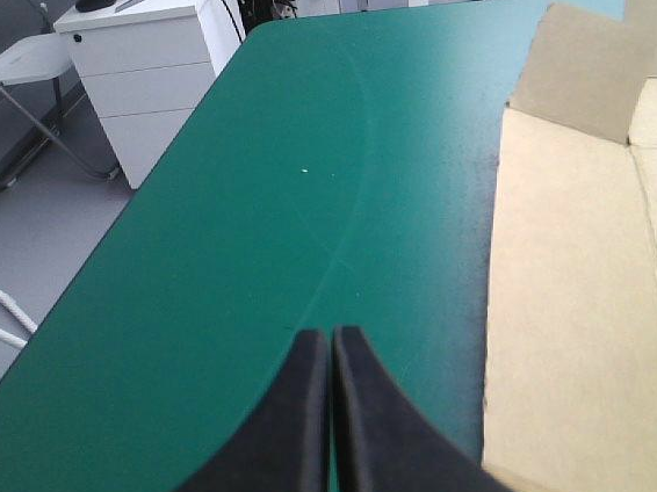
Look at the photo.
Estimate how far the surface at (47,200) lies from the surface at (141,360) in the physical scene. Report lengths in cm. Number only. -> 181.3
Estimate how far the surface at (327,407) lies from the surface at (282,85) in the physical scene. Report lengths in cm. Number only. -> 54.3
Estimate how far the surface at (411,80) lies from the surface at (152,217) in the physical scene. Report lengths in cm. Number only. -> 28.2
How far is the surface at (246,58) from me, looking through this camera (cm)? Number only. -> 66.6
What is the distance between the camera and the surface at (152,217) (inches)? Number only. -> 18.2
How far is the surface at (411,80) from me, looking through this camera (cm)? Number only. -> 56.1
